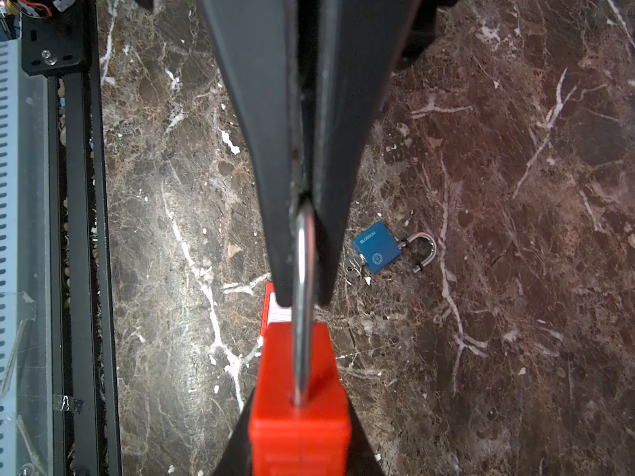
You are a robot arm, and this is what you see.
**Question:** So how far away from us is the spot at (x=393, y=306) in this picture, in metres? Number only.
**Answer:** 0.272

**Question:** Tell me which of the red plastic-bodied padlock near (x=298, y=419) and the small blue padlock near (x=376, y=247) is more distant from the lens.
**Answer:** small blue padlock

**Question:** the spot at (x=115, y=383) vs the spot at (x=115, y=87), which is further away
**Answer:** spot at (x=115, y=87)

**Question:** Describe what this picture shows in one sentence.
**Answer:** A black gripper holds a red padlock by its metal shackle above a brown marble-patterned surface, where a blue padlock lies with its shackle open.

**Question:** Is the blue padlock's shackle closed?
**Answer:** No, it's open.

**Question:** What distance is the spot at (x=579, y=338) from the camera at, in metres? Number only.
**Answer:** 0.281

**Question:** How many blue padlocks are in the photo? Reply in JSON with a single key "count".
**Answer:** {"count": 1}

